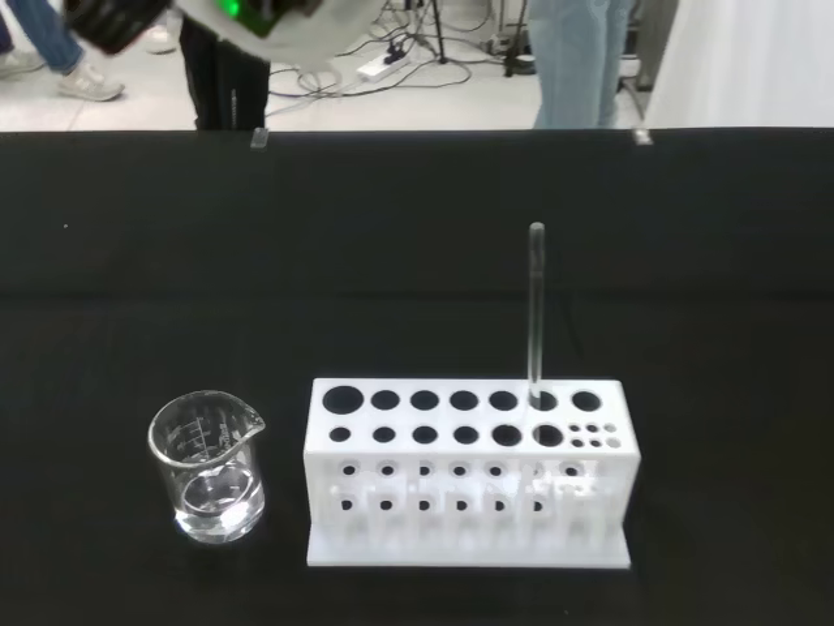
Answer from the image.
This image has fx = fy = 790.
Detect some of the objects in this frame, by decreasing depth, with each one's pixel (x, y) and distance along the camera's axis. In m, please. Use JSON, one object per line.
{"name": "white power strip", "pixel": [377, 69], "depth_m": 2.891}
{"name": "black tripod", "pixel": [511, 59], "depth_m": 2.883}
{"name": "glass beaker", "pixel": [202, 444], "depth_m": 0.589}
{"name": "white test tube rack", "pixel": [400, 472], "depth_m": 0.549}
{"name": "glass stirring rod", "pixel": [537, 258], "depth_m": 0.481}

